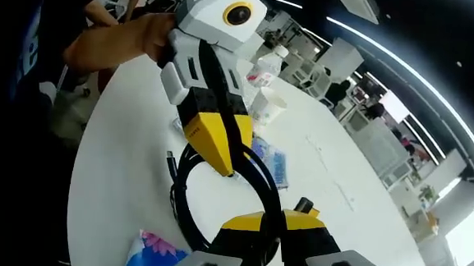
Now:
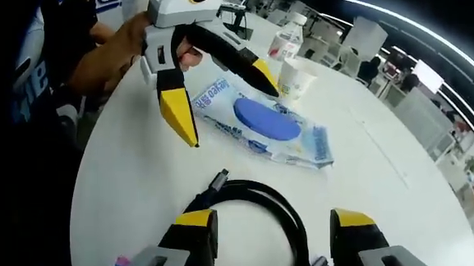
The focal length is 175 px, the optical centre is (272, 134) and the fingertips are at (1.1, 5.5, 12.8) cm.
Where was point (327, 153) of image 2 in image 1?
[284, 178]
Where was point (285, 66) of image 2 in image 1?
[260, 94]
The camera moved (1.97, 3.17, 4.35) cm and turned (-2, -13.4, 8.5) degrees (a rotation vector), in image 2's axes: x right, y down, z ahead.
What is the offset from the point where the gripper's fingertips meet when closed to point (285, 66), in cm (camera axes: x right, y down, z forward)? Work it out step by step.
In image 1: (260, 94)
Lens distortion: too large to triangulate
Depth by eye ≈ 29.8 cm
Right of the camera ≈ 2.4 cm
Down from the camera ≈ -12.3 cm
Offset = (right, down, depth) - fingertips = (2.4, -12.3, 29.8) - (1.1, 5.5, 12.8) = (1.3, -17.8, 17.0) cm
Between the fingers? no
